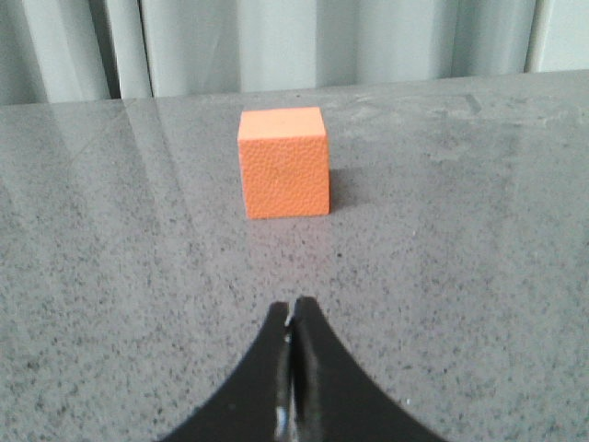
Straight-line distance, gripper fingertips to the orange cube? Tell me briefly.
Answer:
approx 7.6 in
